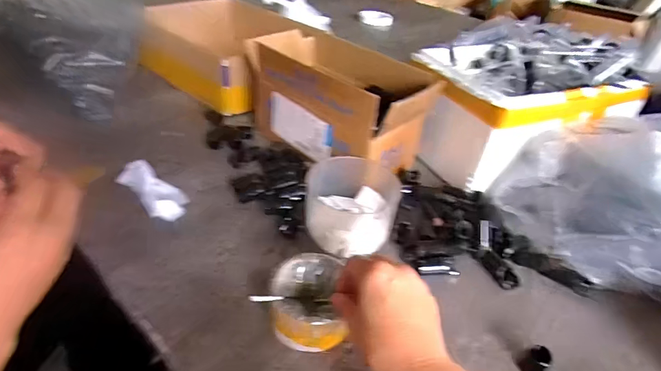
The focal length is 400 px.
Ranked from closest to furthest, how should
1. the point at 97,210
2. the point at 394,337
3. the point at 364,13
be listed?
the point at 394,337
the point at 97,210
the point at 364,13

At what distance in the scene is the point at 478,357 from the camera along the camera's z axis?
0.406 m

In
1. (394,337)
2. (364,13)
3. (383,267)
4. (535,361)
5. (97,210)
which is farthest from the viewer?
(364,13)

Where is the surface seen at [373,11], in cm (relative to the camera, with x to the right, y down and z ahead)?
(14.6, -58.8, 137.2)

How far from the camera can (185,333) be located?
1.331 feet

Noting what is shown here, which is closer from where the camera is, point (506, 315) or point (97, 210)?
point (506, 315)

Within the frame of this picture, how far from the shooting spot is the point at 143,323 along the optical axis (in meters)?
0.409

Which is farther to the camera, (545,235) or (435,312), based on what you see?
(545,235)

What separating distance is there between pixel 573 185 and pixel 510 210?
0.090 metres

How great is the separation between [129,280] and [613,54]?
30.24 inches

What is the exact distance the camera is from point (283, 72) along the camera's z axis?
596 millimetres

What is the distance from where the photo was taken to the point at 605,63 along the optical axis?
0.636 m

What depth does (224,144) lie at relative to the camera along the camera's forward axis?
2.163 feet

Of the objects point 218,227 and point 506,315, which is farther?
point 218,227

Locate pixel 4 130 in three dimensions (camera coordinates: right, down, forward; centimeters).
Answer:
(-32.0, -5.4, 39.7)

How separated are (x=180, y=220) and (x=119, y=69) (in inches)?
14.95

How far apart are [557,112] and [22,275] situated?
2.088 ft

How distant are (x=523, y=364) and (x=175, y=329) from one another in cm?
35.1

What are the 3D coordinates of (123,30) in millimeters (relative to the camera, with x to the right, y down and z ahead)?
(-390, -293, 763)

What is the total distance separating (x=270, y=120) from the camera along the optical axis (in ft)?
2.229

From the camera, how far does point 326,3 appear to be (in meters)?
1.408

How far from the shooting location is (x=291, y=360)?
15.37 inches

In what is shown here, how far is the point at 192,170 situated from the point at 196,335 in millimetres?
277
